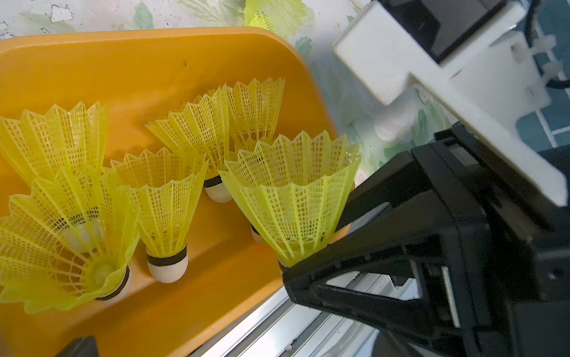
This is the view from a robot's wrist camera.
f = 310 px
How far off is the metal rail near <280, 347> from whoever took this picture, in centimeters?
26.3
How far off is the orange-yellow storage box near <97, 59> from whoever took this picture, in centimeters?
16.3
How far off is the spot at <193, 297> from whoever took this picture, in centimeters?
20.0
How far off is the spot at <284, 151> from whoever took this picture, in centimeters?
16.9
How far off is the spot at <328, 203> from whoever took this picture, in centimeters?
14.8
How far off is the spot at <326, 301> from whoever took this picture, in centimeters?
15.6
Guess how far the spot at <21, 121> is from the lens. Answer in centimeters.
13.0
